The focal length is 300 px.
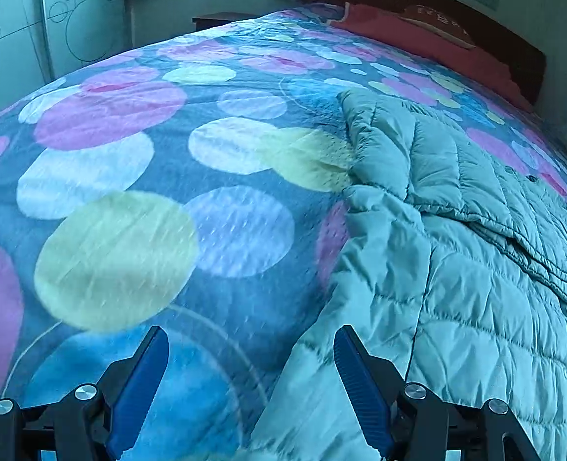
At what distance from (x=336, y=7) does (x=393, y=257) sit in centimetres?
169.3

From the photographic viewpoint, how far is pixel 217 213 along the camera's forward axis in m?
0.198

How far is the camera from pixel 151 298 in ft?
0.488

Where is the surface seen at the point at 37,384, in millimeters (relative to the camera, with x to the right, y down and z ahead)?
(-121, 75, 99)

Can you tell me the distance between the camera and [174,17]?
1665mm

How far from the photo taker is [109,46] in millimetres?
1652

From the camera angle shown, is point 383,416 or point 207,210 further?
point 207,210

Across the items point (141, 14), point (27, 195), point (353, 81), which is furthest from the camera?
point (141, 14)

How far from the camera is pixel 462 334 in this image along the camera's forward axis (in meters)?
0.147

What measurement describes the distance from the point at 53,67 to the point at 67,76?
1.654 meters

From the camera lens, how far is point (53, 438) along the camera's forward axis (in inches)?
1.85

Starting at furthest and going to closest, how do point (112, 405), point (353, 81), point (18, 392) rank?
point (353, 81), point (18, 392), point (112, 405)

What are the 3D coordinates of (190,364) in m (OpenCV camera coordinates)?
(-0.044, 0.064, 0.132)

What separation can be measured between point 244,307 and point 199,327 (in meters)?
0.027

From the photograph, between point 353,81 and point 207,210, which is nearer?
point 207,210

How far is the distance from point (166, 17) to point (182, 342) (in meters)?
2.348

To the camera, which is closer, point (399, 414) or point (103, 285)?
point (399, 414)

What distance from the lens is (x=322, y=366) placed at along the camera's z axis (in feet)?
0.425

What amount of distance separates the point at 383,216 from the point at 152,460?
0.588ft

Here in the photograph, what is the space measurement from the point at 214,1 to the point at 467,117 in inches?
71.68

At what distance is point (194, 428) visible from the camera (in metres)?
0.110

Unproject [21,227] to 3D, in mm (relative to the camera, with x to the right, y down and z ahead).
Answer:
(-184, -7, 157)

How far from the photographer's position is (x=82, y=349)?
0.393 ft
